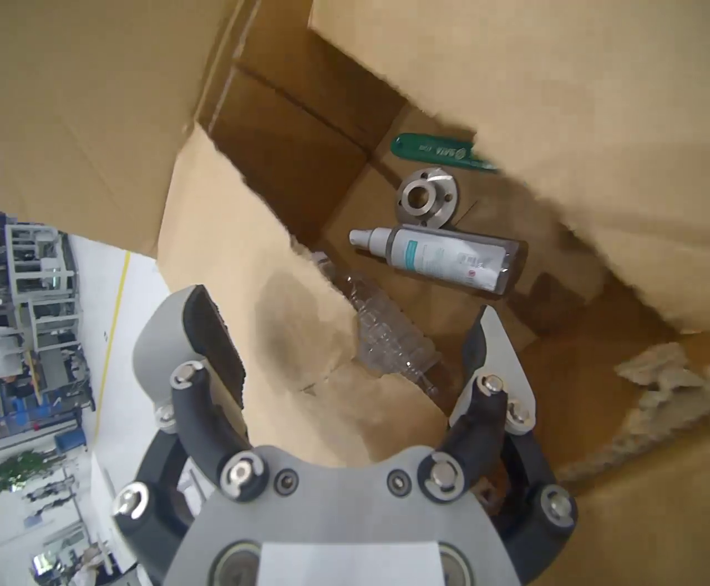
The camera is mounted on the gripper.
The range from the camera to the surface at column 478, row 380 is 8.5 centimetres.
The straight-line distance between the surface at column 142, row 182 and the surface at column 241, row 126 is 7.9 centimetres.
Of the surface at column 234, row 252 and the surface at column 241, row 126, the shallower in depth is the surface at column 234, row 252.
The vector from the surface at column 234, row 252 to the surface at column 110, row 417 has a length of 464.5 centimetres.
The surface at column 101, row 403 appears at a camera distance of 346.8 centimetres.
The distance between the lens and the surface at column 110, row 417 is 327.8 centimetres.
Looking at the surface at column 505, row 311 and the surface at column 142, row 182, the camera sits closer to the surface at column 142, row 182.
